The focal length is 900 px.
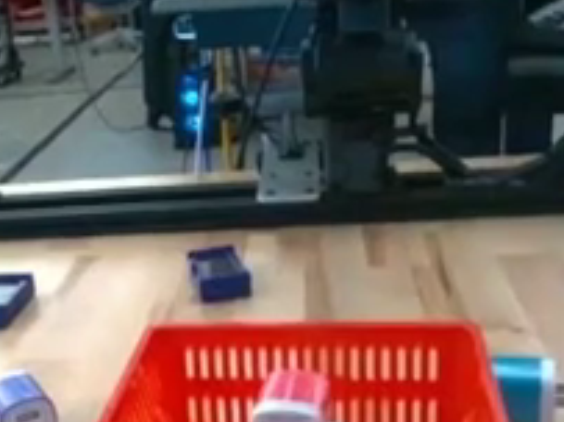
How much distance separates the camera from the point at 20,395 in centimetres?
42.2

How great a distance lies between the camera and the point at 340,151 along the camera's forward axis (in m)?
0.722

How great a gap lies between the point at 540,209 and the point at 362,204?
135 millimetres

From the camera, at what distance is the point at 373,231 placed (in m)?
0.711

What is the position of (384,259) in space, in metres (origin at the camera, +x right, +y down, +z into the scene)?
(0.071, 0.036, 0.652)

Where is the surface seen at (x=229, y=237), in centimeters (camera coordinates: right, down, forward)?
(-4.3, 2.2, 71.4)

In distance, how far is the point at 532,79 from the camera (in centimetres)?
100.7

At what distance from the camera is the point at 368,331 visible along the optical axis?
416mm

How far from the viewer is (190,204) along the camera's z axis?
741 mm

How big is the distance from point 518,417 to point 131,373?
0.182 metres

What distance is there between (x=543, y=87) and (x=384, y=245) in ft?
1.350

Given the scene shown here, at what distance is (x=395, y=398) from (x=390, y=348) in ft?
0.078

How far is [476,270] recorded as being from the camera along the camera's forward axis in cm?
62.7

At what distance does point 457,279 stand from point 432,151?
0.629ft

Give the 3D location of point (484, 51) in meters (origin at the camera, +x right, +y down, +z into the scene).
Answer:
(0.209, -0.165, 1.011)

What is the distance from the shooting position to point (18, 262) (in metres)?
0.682

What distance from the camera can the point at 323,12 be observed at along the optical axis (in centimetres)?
68.1

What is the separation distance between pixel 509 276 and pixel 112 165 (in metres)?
2.959
